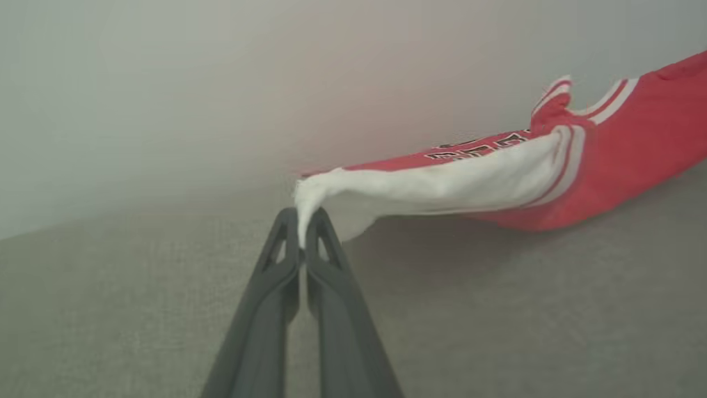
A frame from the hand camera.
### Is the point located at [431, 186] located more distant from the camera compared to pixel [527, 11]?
No

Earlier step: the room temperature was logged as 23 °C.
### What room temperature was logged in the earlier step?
23 °C

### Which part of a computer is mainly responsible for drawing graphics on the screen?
The graphics card, or GPU

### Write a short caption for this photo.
A gripper pinching a red and white garment.

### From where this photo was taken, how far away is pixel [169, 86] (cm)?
Pixel [169, 86] sits about 40.1 centimetres away.

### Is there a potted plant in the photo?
No, there is no potted plant in view.

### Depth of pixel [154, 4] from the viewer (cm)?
Close to 34.8 centimetres.

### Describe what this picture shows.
A two-fingered gripper holds the edge of a red and white piece of clothing above a plain grey surface.

